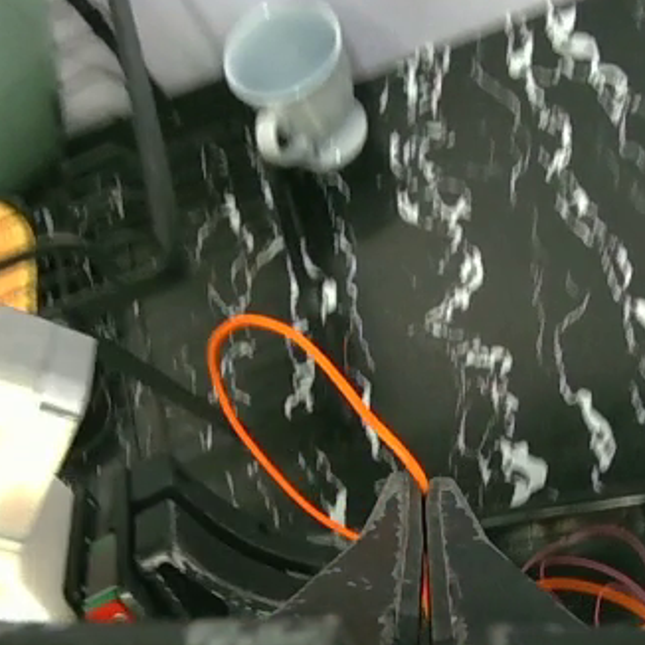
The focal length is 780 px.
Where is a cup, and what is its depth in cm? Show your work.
Location: (287, 64)
Edge pixels: (243, 102), (351, 70)
Size in the image = sqrt((351 - 243)^2 + (102 - 70)^2) = 113 px
Real size: about 8.0 cm
Distance from the camera = focal length * real size / size in the image = 780 * 8.0 / 113 = 55.2 cm
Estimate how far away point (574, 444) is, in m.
0.497
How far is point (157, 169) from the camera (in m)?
0.325
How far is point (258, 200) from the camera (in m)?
0.611
